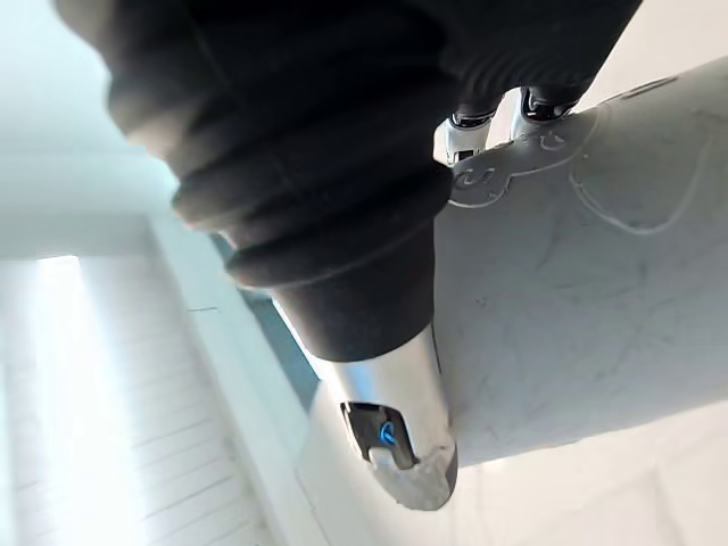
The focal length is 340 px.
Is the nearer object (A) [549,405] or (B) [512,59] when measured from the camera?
(B) [512,59]

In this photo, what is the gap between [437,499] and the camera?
3.45 inches

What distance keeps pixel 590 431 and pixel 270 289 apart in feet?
0.299

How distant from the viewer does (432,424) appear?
80 millimetres

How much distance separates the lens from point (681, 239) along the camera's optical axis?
0.080 metres

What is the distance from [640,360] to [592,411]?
0.69 inches

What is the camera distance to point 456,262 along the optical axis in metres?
0.088

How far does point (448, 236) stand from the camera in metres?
0.089

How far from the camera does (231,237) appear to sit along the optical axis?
0.059 meters

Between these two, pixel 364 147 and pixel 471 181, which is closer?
pixel 364 147

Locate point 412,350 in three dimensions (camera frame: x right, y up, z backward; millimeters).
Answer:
(12, -13, -71)

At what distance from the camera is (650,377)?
8.5 cm

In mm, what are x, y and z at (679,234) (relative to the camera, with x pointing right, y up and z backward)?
(76, 13, -80)

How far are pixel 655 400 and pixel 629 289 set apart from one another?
0.030m

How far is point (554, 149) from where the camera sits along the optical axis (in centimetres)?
9.1

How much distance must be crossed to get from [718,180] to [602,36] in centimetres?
4.6

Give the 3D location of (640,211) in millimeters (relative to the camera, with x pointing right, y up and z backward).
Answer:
(70, 19, -84)

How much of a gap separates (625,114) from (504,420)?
0.087 meters

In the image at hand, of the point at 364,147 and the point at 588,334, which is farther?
the point at 588,334

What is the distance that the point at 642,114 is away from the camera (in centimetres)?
9.0
